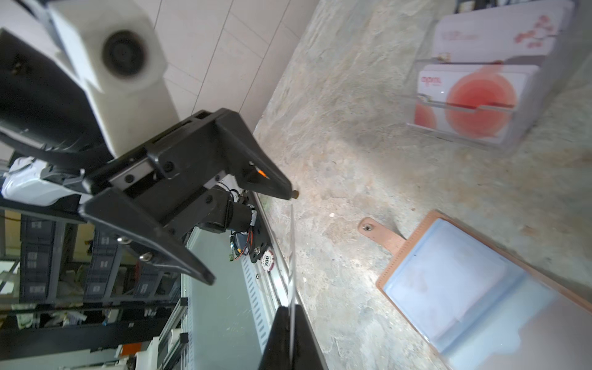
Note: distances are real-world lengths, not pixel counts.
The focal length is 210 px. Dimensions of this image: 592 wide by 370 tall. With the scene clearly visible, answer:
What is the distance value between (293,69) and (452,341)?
0.575 metres

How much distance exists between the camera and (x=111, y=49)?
0.107m

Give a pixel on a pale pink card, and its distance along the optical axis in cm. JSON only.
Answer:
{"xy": [500, 34], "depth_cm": 16.8}

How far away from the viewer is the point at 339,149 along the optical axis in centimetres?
35.5

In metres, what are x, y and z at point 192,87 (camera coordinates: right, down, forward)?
(-0.275, -0.294, 0.603)

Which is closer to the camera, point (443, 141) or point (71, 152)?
point (71, 152)

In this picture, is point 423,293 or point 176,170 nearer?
point 176,170

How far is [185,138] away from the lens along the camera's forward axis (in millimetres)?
153

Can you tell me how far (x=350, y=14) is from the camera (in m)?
0.410

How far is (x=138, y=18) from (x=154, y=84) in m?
0.032

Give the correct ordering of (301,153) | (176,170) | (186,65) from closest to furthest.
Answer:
(176,170), (301,153), (186,65)

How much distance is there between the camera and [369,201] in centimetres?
28.8

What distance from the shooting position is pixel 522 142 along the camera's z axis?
18.5 cm

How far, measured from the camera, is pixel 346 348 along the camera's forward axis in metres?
0.268

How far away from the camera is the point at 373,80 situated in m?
0.329

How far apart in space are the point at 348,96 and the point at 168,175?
325 millimetres

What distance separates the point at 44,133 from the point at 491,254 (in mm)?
376

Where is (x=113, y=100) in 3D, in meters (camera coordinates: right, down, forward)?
(-0.101, -0.052, 0.120)
